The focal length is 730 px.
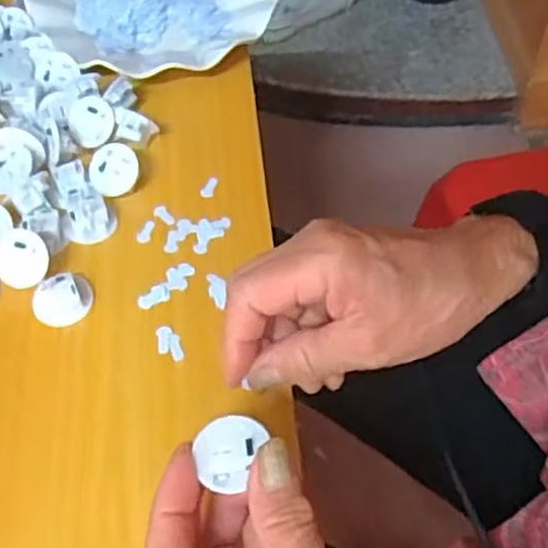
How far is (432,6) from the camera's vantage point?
4.223 ft

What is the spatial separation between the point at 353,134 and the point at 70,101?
2.591 ft

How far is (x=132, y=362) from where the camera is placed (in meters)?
0.41

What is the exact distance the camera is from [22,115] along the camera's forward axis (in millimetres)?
482

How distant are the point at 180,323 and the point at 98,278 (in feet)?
0.18

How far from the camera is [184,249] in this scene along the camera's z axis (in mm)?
445

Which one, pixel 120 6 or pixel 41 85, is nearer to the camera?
pixel 41 85

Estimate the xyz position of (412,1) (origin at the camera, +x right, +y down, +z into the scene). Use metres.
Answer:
(0.246, -0.484, 1.290)

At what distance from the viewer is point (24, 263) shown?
419 millimetres

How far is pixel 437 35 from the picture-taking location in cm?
124.7

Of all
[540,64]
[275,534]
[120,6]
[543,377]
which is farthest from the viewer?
[540,64]

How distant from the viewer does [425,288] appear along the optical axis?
12.17 inches

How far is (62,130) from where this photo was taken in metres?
0.48

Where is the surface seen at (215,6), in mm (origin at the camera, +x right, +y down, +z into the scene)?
(-45, -207, 566)

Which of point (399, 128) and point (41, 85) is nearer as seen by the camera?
point (41, 85)

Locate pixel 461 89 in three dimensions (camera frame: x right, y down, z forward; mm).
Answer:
(303, -298, 1174)

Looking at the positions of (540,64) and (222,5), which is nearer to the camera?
(222,5)

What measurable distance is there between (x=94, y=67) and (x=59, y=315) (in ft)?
0.62

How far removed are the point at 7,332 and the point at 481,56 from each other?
1005 mm

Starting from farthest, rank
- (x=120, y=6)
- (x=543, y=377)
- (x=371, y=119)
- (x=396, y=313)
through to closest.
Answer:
(x=371, y=119), (x=120, y=6), (x=543, y=377), (x=396, y=313)

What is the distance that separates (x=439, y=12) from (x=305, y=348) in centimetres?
111.3

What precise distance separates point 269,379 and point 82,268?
0.16 m

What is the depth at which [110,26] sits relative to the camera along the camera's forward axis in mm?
542
